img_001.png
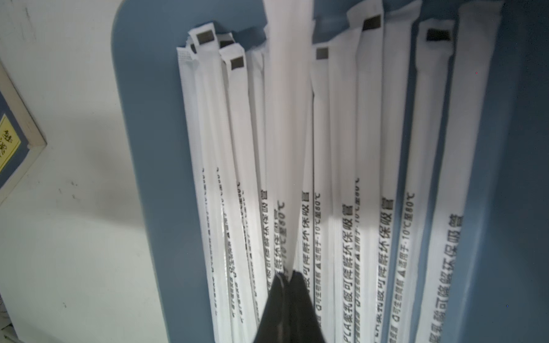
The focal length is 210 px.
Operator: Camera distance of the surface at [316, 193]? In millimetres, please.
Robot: 117
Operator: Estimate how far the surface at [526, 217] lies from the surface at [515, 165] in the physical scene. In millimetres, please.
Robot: 21
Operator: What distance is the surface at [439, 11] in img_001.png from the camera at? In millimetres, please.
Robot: 81
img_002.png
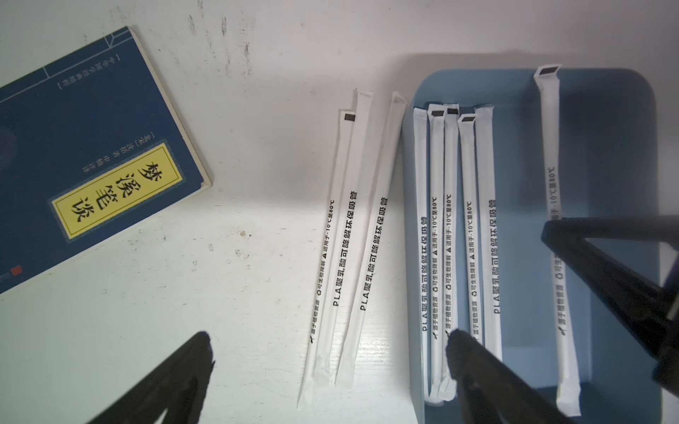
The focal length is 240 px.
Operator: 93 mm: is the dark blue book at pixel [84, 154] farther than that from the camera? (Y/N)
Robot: Y
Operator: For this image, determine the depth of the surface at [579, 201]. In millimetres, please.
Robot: 212
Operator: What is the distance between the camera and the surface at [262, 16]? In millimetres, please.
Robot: 196
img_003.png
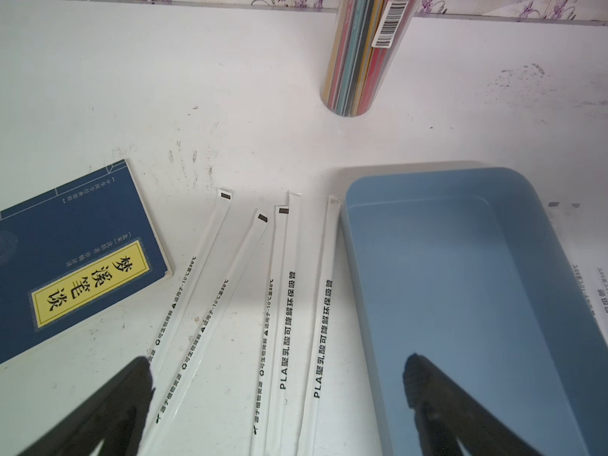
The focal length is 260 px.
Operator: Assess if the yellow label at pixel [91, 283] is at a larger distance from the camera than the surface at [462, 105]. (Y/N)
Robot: N
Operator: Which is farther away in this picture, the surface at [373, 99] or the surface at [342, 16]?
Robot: surface at [373, 99]
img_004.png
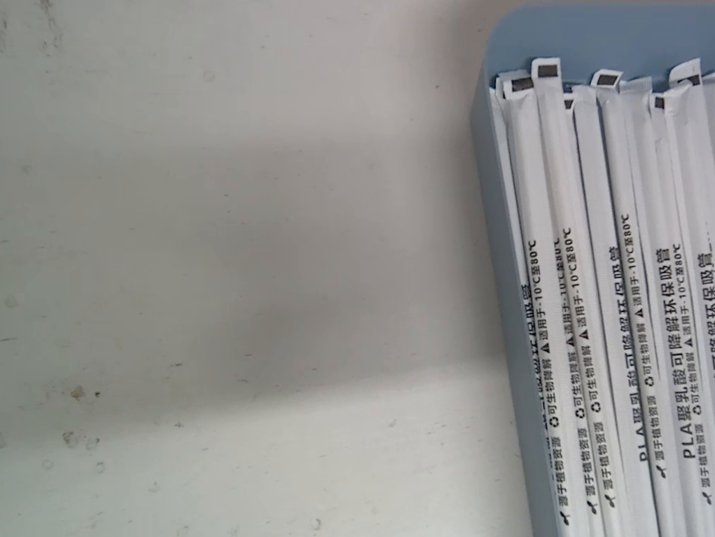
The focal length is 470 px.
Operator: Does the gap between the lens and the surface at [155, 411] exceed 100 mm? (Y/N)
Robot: Y
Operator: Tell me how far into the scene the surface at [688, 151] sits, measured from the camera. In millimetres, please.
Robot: 213
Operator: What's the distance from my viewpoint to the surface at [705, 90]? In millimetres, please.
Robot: 220
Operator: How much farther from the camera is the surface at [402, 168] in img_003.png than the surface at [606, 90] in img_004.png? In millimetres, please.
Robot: 84
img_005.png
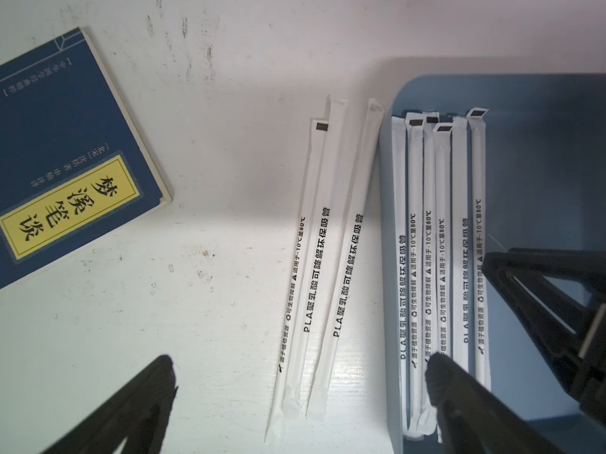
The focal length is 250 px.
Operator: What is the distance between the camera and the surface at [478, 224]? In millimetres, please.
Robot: 201
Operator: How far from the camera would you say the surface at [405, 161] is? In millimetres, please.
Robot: 200
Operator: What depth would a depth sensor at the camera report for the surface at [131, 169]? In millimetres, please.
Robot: 181
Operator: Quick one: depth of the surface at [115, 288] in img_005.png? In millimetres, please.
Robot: 192
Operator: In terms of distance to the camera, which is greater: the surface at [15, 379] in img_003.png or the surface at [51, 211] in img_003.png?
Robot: surface at [51, 211] in img_003.png
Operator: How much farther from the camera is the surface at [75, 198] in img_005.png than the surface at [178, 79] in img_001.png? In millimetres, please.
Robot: 51
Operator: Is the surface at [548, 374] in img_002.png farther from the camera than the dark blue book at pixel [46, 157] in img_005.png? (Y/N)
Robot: Y
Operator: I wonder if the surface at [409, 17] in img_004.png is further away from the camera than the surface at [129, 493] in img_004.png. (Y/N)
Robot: Y
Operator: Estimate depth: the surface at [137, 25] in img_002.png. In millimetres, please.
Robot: 189
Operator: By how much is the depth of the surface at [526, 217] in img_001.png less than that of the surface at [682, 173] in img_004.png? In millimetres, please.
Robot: 127
